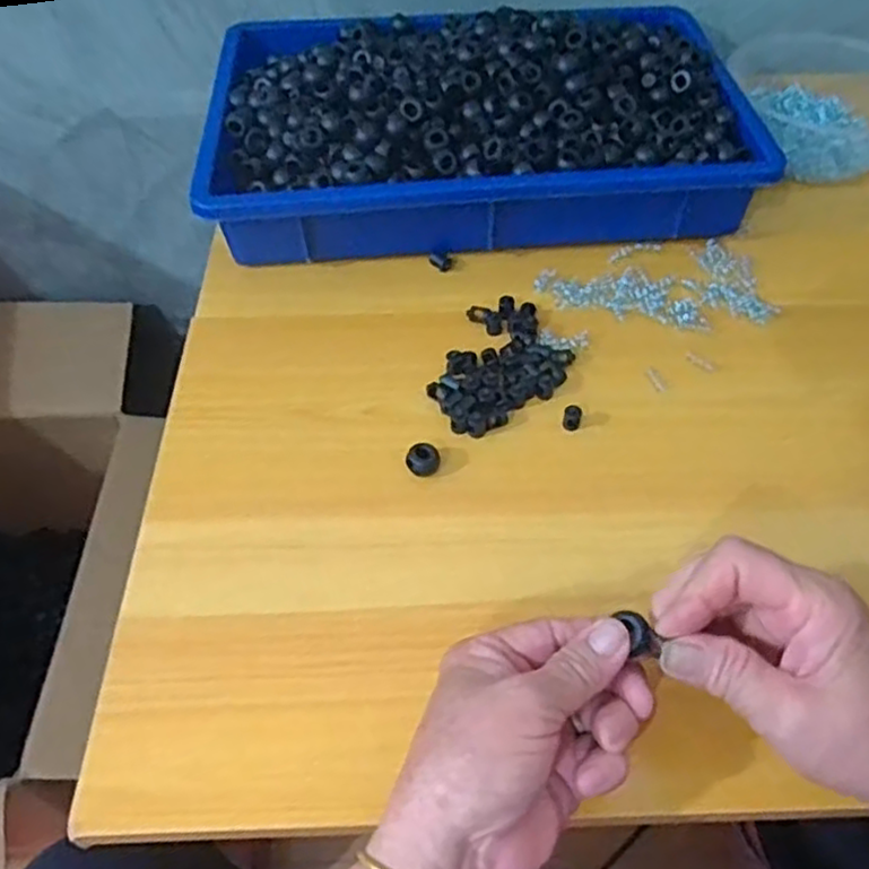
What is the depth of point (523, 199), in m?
0.504
